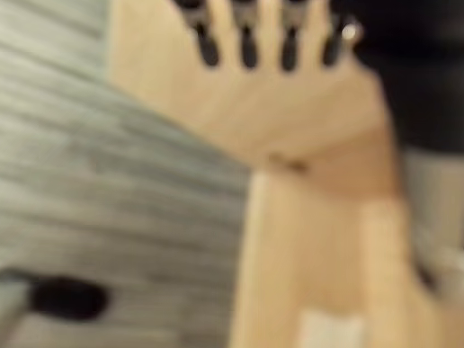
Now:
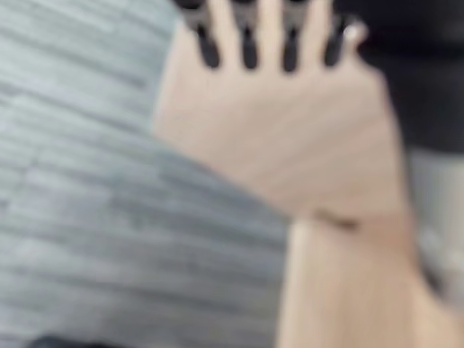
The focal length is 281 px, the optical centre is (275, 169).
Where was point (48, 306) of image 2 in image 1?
[8, 240]
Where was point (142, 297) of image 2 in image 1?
[104, 234]
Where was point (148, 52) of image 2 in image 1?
[105, 3]
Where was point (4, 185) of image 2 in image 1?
out of view
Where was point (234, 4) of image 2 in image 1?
on the gripper
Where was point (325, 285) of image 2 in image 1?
[279, 223]
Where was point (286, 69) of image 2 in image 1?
on the gripper
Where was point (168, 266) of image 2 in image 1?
[130, 207]
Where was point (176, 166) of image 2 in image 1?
[136, 116]
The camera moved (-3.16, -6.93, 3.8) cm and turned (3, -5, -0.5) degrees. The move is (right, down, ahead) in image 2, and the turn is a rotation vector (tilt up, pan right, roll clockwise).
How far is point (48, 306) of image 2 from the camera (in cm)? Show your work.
In image 1: (8, 240)
Lens distortion: small
Without the rotation = (8, 240) rotated by (-3, 5, 0.5) degrees = (47, 248)
Disparity in y = 248 − 306 = -58 px
Pixels from centre = 248 − 169 = 79 px
Depth = (focal length × move down − pixels from centre × move ahead) ÷ disparity = (281 × (-6.93) − 79 × 3.8) ÷ (-58) = (-1947.33 − 300.2) ÷ (-58) = -2247.53 ÷ (-58) = 38.8 cm
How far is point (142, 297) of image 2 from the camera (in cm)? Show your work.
In image 1: (104, 234)
Lens distortion: small
Without the rotation = (104, 234) rotated by (-3, 5, 0.5) degrees = (133, 245)
Disparity in y = 245 − 297 = -52 px
Pixels from centre = 245 − 169 = 76 px
Depth = (focal length × move down − pixels from centre × move ahead) ÷ disparity = (281 × (-6.93) − 76 × 3.8) ÷ (-52) = (-1947.33 − 288.8) ÷ (-52) = -2236.13 ÷ (-52) = 43.0 cm
